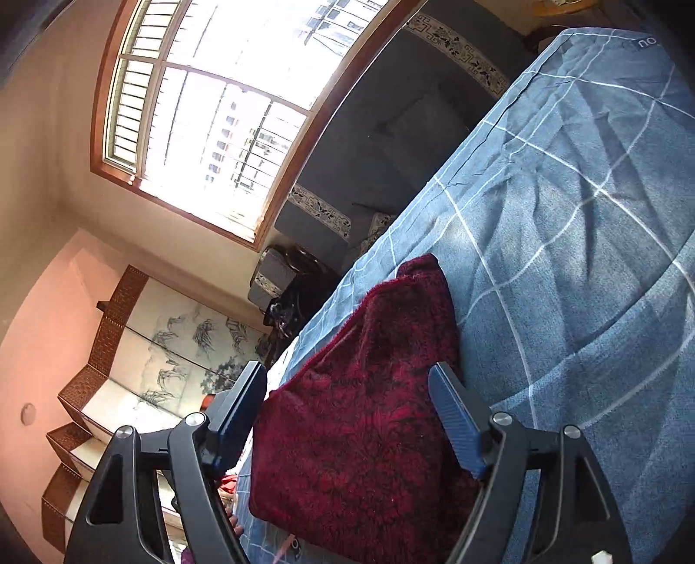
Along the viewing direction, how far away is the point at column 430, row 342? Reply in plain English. About 0.194 m from the camera.
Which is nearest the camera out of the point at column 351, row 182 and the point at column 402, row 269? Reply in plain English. Pretty sure it's the point at column 402, row 269.
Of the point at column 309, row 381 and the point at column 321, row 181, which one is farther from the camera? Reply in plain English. The point at column 321, row 181, I'd say.
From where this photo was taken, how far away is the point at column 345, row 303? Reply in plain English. 0.503 m from the camera.
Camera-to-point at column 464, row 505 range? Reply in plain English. It's roughly 0.112 m from the lens.
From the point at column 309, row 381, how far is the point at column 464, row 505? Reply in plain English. Around 0.230 m.
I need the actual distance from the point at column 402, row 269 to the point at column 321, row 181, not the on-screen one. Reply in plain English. That's roughly 1.135 m.
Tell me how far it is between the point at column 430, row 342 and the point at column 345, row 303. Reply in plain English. About 0.316 m.
